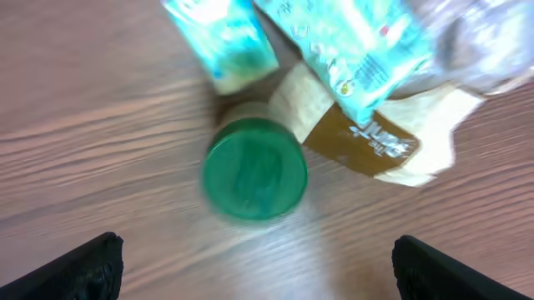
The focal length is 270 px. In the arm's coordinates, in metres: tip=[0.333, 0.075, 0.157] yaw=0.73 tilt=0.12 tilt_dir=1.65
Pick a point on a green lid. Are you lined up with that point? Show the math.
Green lid: at (254, 167)
Spot straight below the gripper: (256, 161)
Error right in the picture ≈ -0.001 m
Error up in the picture ≈ -0.003 m
Picture right, in the arm's axes = (cos(yaw), sin(yaw)) = (cos(0.73), sin(0.73)) = (0.745, 0.667)
Picture up, in the arm's axes = (-sin(yaw), cos(yaw)) = (-0.667, 0.745)
Move = error right * picture right + error up * picture up = -0.001 * (0.745, 0.667) + (-0.003) * (-0.667, 0.745) = (0.001, -0.003) m
Target = tip + move = (0.333, 0.075) + (0.001, -0.003) = (0.334, 0.072) m
Length of the move = sqrt(0.001^2 + (-0.003)^2) = 0.003 m
Lined up (within 0.02 m)? 0.003 < 0.02, so yes
